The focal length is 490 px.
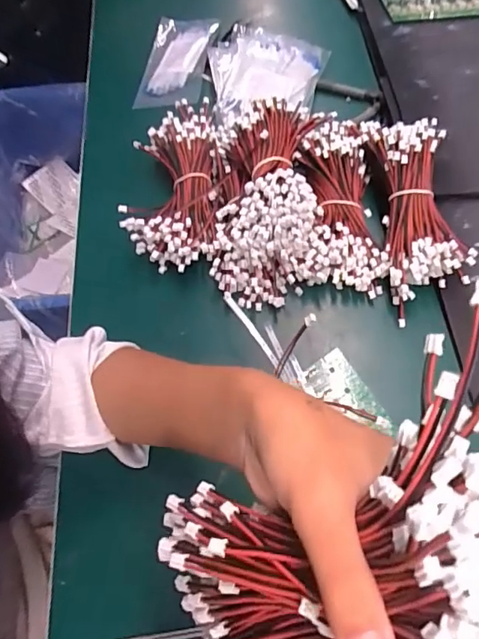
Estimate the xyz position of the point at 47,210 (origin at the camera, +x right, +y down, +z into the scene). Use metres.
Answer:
(-0.335, -0.197, 0.904)

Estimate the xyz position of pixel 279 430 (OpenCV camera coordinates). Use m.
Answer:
(0.017, 0.043, 0.193)

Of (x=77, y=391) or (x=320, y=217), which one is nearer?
(x=77, y=391)

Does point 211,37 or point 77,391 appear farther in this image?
point 211,37

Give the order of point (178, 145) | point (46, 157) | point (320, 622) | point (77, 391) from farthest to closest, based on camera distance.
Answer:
point (46, 157) > point (178, 145) > point (77, 391) > point (320, 622)

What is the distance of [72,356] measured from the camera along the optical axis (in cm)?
34.8

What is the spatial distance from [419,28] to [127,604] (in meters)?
0.645

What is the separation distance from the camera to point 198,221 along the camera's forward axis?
0.450 meters

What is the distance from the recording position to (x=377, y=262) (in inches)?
16.83

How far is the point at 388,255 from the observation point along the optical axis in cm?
42.5

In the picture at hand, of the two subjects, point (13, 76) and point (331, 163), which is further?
point (13, 76)

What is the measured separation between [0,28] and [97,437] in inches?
30.06

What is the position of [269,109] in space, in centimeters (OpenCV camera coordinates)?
(3.0, -19.8, 44.7)

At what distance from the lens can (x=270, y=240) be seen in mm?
410

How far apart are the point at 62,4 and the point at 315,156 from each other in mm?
597

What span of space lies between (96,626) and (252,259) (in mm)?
298

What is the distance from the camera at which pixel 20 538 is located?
0.464 m

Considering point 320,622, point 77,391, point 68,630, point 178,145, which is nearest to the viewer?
point 320,622

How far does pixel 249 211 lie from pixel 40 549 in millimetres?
362

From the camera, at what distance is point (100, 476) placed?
15.94 inches

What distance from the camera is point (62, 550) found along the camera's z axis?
1.286 feet

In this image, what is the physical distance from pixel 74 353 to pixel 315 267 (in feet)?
0.684

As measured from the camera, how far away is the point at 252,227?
415mm
